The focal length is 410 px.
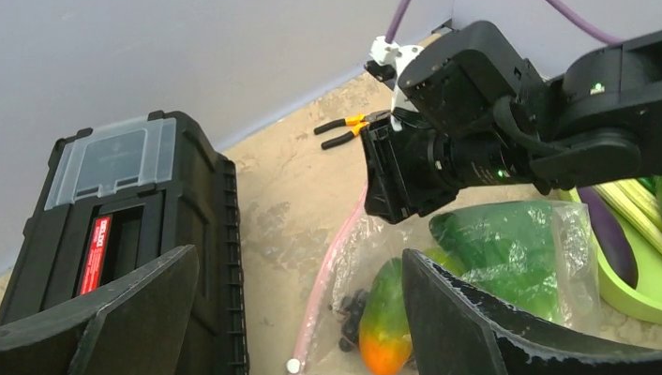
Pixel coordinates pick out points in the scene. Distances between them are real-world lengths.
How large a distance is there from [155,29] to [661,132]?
58.8cm

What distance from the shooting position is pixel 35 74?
51.5 cm

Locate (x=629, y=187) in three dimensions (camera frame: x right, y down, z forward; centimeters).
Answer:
(39.2, 0.1, 54.0)

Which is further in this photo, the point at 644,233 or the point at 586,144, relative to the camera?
the point at 644,233

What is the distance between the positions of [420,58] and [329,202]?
0.375 metres

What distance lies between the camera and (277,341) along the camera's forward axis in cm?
50.7

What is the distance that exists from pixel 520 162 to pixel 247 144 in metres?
0.553

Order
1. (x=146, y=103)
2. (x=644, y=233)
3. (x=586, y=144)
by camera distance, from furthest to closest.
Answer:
(x=146, y=103) > (x=644, y=233) > (x=586, y=144)

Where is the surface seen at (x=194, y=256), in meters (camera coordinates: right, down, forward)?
(-0.049, 0.025, 0.143)

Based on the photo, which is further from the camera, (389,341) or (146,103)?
(146,103)

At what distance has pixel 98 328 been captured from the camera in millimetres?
78

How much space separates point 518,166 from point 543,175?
0.063ft

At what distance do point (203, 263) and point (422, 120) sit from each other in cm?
25.5

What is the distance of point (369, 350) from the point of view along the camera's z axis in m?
0.420

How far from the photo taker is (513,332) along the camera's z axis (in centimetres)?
7.7

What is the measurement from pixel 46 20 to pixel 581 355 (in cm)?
62.7

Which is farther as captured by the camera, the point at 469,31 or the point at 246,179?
the point at 246,179

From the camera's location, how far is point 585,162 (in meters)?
0.242

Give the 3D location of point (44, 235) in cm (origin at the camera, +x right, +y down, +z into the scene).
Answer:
(-28.7, 4.8, 39.2)

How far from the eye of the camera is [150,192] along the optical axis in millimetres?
411

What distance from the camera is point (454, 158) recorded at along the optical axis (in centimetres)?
31.9

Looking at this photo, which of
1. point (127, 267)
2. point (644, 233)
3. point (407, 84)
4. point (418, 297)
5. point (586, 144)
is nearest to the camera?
point (418, 297)

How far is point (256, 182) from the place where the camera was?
68.3cm
